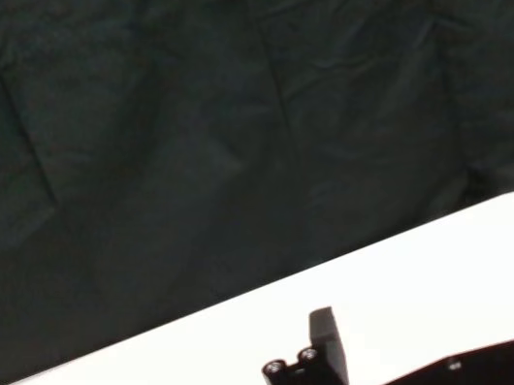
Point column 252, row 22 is 23.9 cm above the work surface.
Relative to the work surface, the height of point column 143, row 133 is 18.2 cm.
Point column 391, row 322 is 0.0 cm above the work surface.
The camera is 22.2 cm above the work surface.
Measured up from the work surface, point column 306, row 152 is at 11.6 cm.
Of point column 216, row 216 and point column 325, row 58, point column 325, row 58 is higher.
